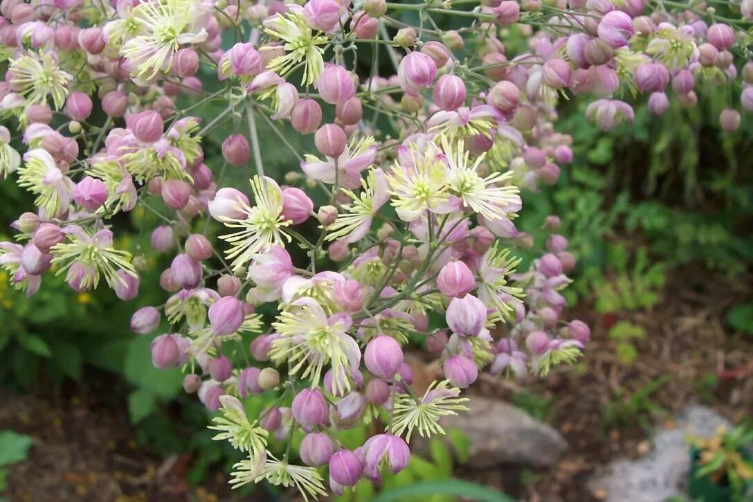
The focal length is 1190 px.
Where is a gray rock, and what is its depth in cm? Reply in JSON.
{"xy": [505, 435], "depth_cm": 121.0}
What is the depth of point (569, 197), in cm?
131.8
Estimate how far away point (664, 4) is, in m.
0.711
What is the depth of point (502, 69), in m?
0.647
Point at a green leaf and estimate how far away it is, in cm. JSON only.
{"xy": [0, 451], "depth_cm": 105.8}
